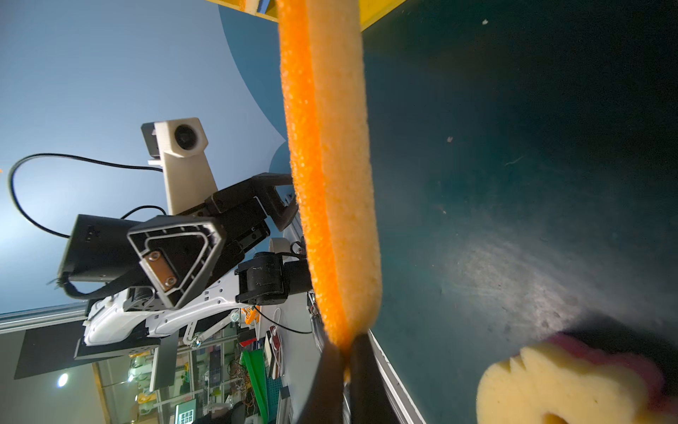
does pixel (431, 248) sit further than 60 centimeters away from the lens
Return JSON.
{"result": false}
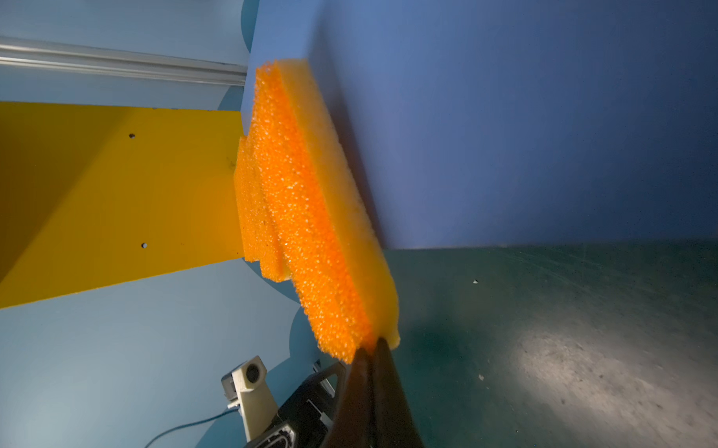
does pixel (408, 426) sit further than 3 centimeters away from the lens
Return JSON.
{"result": true}
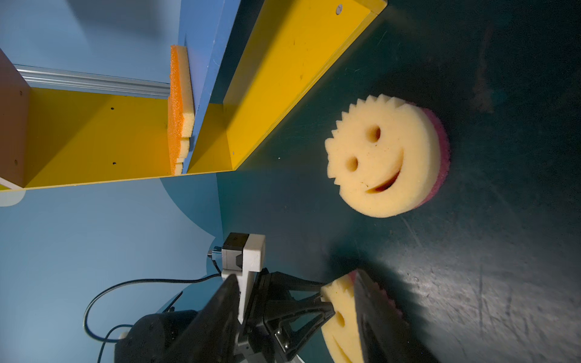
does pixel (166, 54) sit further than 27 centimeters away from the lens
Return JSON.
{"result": true}
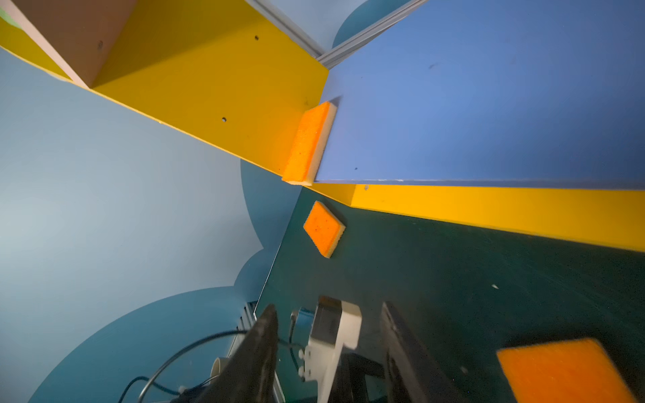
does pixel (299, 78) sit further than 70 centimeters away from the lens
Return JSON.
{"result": false}
